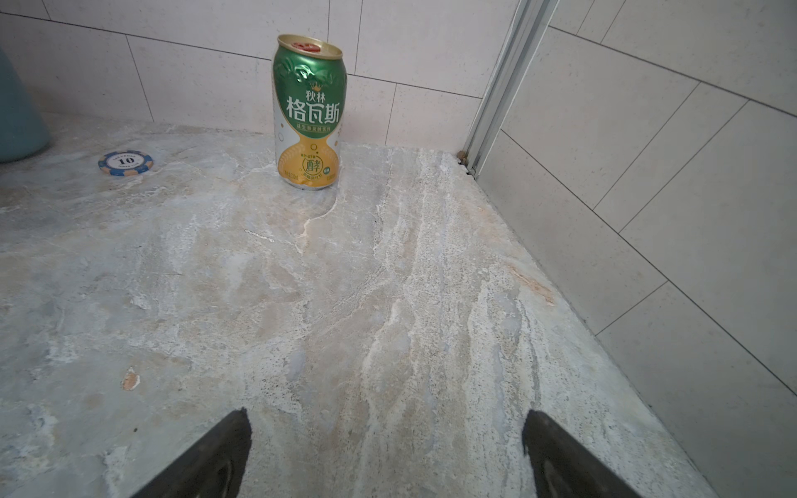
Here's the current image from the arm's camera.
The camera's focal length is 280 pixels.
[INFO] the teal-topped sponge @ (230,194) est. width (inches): not in the image
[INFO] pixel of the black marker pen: black marker pen not found
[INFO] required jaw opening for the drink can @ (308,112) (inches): 2.4
